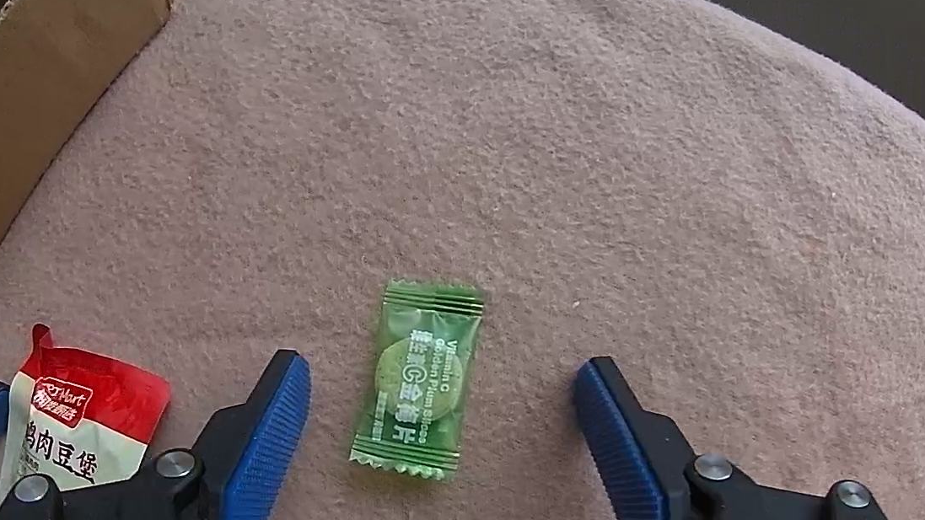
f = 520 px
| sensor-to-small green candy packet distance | 4 inches |
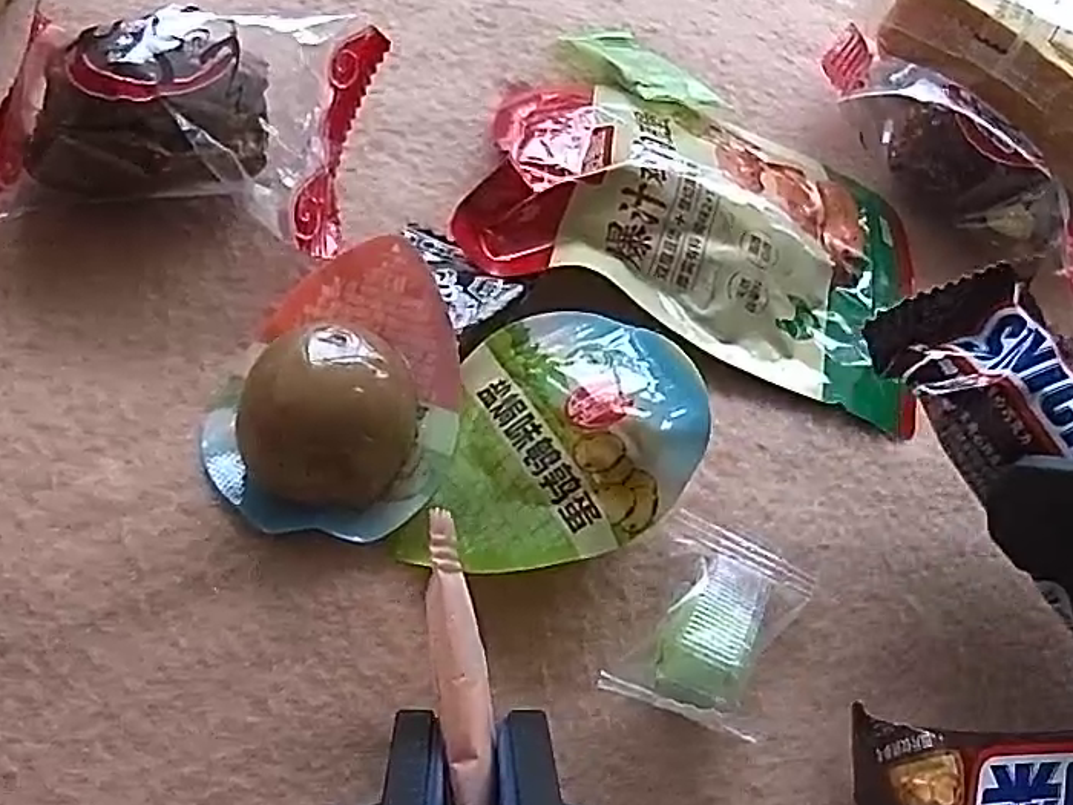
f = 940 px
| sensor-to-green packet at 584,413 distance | 5 inches |
